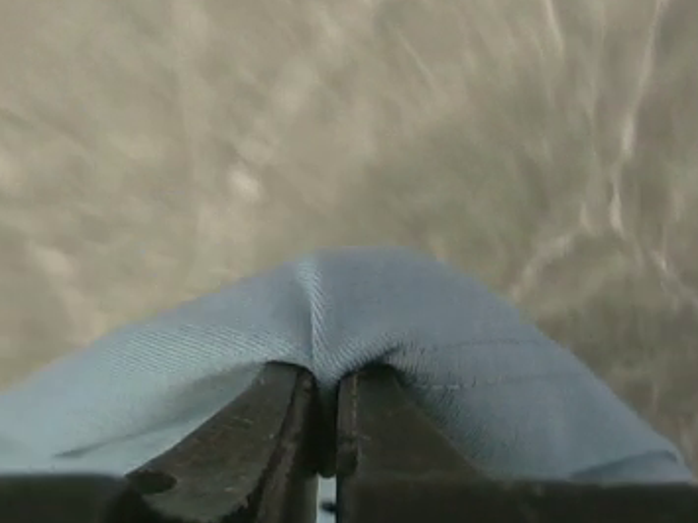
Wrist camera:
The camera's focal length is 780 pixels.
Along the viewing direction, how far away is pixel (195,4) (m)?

0.498 meters.

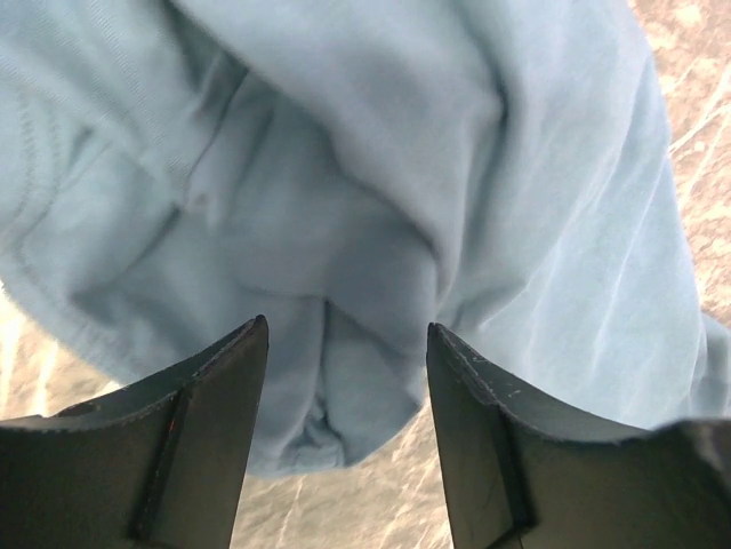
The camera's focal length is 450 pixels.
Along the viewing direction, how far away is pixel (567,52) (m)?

0.139 meters.

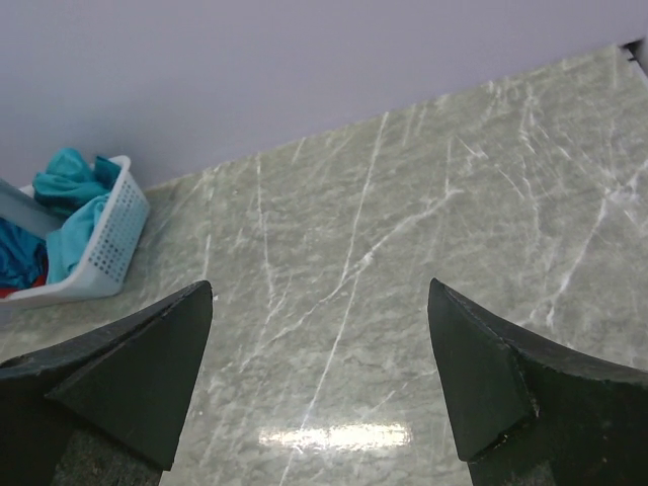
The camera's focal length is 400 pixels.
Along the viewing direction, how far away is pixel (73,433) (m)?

0.071 meters.

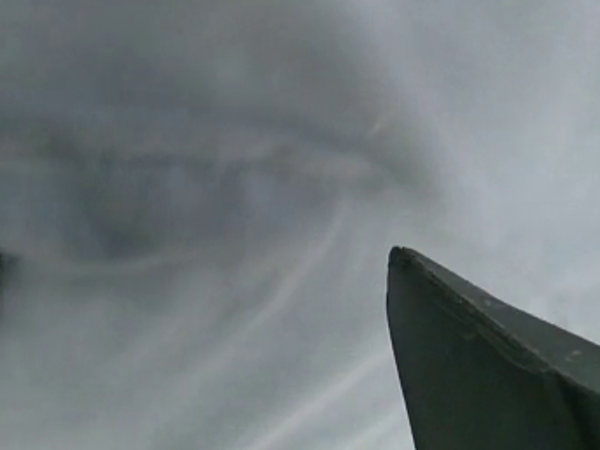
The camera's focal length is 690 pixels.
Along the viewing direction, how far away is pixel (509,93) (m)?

0.204 meters.

